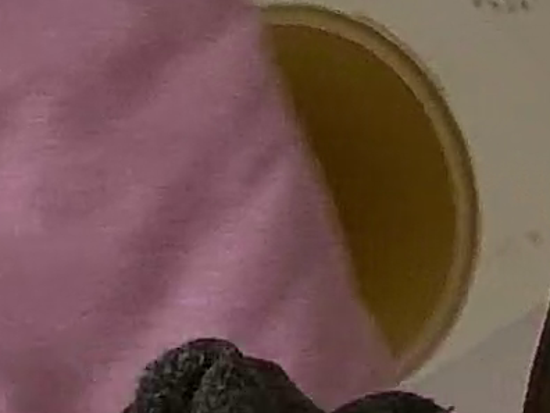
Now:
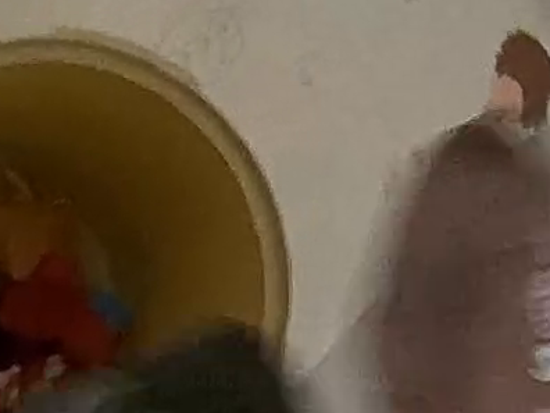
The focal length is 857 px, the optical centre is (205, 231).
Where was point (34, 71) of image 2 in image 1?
[324, 38]
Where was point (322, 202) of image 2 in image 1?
hidden
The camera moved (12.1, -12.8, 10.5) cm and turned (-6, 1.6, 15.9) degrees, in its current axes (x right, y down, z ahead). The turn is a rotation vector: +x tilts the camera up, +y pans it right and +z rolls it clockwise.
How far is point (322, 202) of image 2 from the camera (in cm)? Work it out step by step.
Same point in image 1: hidden, so can't triangulate
Depth ≈ 86.8 cm
